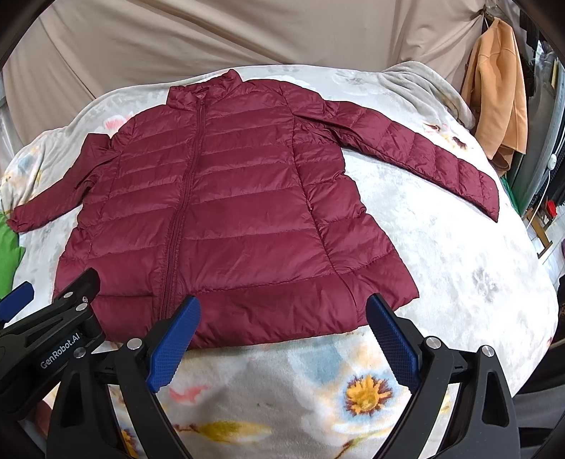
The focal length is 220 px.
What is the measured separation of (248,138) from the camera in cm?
37.8

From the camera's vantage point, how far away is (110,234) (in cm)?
25.8

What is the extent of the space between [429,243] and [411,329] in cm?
26.5

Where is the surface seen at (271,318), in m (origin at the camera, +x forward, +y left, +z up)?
(0.200, 0.011, -0.085)

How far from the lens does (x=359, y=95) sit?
48.1 centimetres

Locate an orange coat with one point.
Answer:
(496,87)

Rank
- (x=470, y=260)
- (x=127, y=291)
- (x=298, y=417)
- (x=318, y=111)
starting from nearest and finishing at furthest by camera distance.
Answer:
(x=298, y=417), (x=127, y=291), (x=470, y=260), (x=318, y=111)

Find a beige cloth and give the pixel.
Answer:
[245, 30]

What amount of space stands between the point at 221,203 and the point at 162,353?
9.44 inches

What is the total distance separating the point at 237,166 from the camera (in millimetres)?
334

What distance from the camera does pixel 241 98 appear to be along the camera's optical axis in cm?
41.9

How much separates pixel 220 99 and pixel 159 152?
0.18m

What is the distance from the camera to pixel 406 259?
0.26 m

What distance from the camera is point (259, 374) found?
0.19 meters

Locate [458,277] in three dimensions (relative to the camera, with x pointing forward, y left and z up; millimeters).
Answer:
(247, -267, -69)

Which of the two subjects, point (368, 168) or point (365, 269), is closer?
point (365, 269)

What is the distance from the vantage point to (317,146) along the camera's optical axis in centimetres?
36.3

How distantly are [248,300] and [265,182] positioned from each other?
0.17m

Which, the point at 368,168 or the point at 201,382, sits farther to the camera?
the point at 368,168
